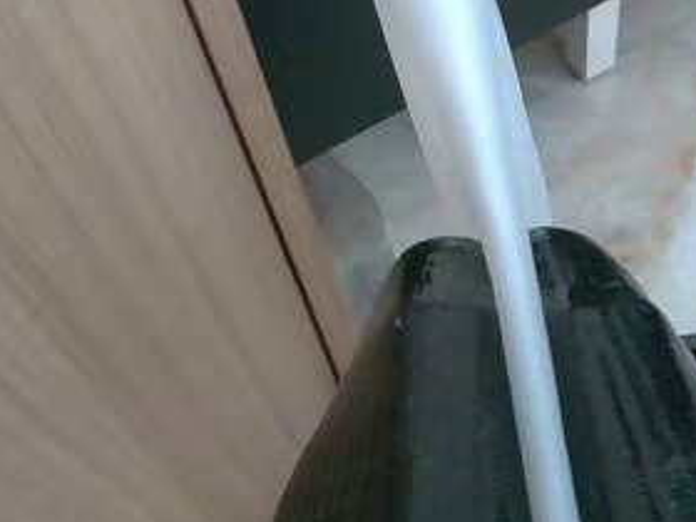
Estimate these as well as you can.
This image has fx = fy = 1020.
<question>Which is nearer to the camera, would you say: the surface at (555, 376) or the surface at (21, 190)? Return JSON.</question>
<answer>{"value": "surface at (555, 376)"}</answer>
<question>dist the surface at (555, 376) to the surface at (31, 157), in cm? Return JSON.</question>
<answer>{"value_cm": 31.9}</answer>
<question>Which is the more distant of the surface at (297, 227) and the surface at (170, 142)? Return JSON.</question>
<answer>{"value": "surface at (297, 227)"}</answer>
